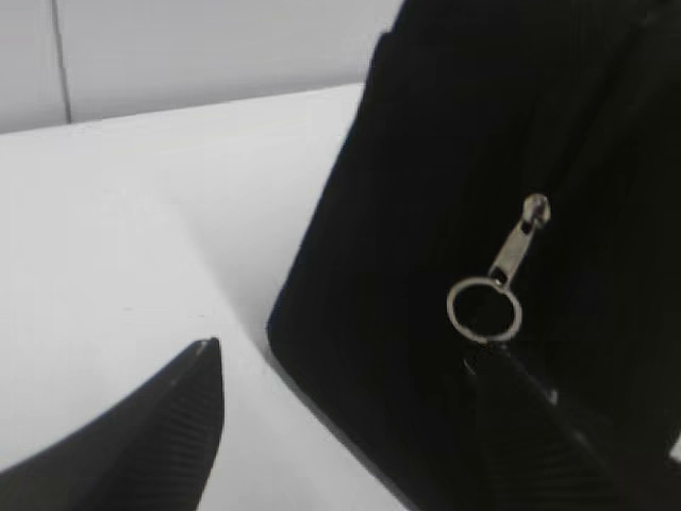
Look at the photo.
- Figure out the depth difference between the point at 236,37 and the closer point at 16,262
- around 13.9 centimeters
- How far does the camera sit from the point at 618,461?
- around 7.2 centimeters
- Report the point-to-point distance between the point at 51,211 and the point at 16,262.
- around 3.7 centimeters
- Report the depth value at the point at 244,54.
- around 38.1 centimeters
